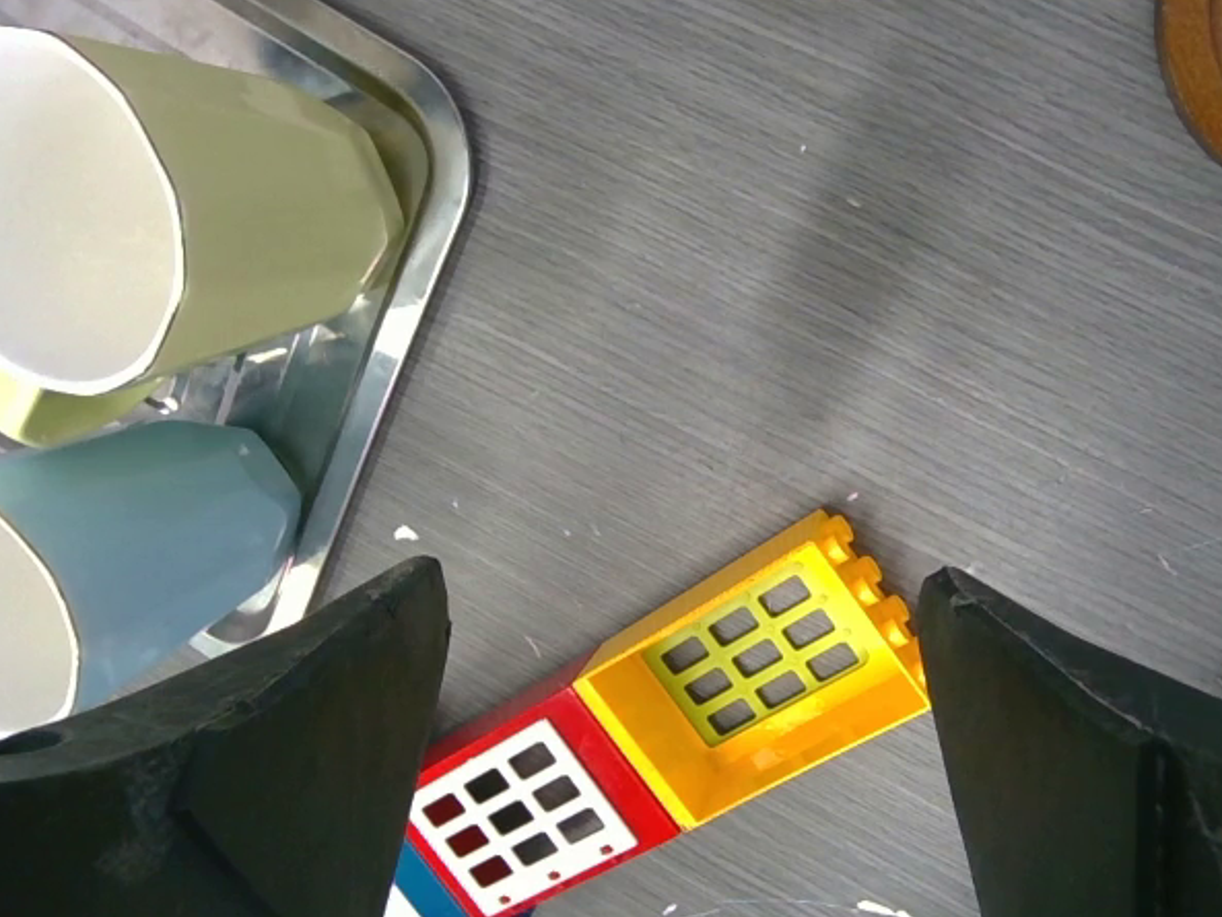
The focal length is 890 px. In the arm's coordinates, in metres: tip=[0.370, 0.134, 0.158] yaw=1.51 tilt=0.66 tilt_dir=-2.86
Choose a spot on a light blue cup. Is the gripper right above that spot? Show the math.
Light blue cup: pixel (50, 561)
Spot straight below the gripper: (802, 419)
Gap right in the picture ≈ -0.191 m
Gap up in the picture ≈ -0.029 m
Picture right, in the arm's axes = (cos(yaw), sin(yaw)) = (cos(1.51), sin(1.51)) = (0.061, 0.998)
Picture up, in the arm's axes = (-sin(yaw), cos(yaw)) = (-0.998, 0.061)
Move = gap right × picture right + gap up × picture up = -0.191 × (0.061, 0.998) + (-0.029) × (-0.998, 0.061) = (0.017, -0.192) m
Target = tip + move = (0.370, 0.134) + (0.017, -0.192) = (0.387, -0.058) m
Length of the move = √(0.017² + (-0.192)²) = 0.193 m
Lined up (within 0.02 m)? 0.193 ≥ 0.02, so no
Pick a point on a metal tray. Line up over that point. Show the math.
Metal tray: pixel (306, 390)
Spot straight below the gripper: (802, 419)
Gap right in the picture ≈ -0.188 m
Gap up in the picture ≈ 0.002 m
Picture right, in the arm's axes = (cos(yaw), sin(yaw)) = (cos(1.51), sin(1.51)) = (0.061, 0.998)
Picture up, in the arm's axes = (-sin(yaw), cos(yaw)) = (-0.998, 0.061)
Move = gap right × picture right + gap up × picture up = -0.188 × (0.061, 0.998) + 0.002 × (-0.998, 0.061) = (-0.013, -0.188) m
Target = tip + move = (0.370, 0.134) + (-0.013, -0.188) = (0.357, -0.054) m
Length of the move = √((-0.013)² + (-0.188)²) = 0.188 m
Lined up to begin with (within 0.02 m)? 0.188 ≥ 0.02, so no
